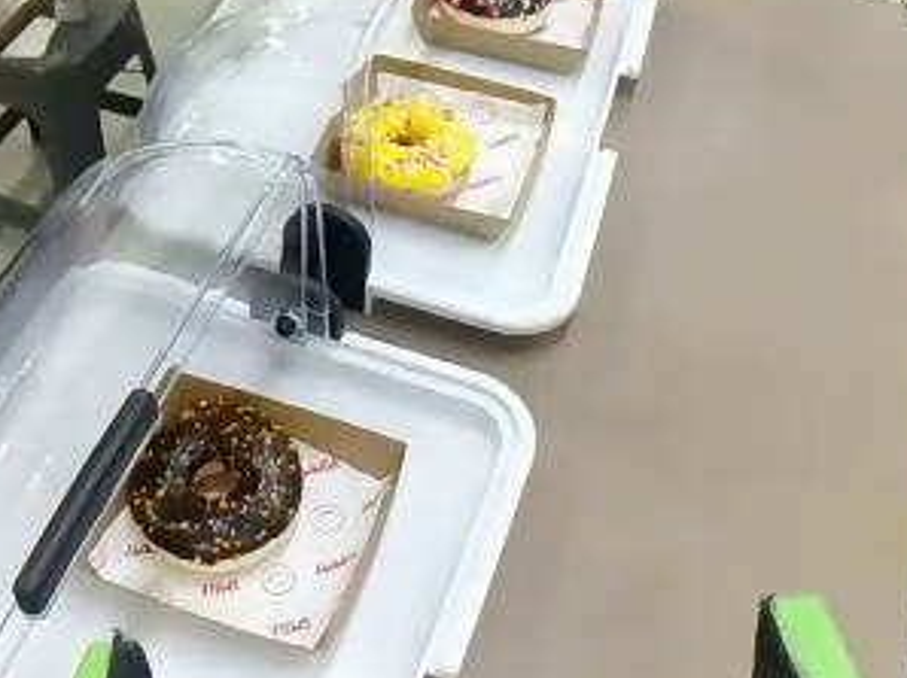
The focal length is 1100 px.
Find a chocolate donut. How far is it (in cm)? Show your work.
Pixel: (217, 478)
Endpoints: (154, 546), (274, 426)
Size in pixels = √((274 - 154)² + (546 - 426)²) = 170 px
Actual size ≈ 9.0 cm
Distance from the camera = focal length · actual size / size in pixels = 1100 · 9.0 / 170 = 58.2 cm
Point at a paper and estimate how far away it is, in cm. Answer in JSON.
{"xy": [284, 600], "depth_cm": 55.4}
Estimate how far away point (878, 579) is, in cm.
57.5
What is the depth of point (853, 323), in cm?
69.4
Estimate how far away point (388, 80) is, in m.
0.798
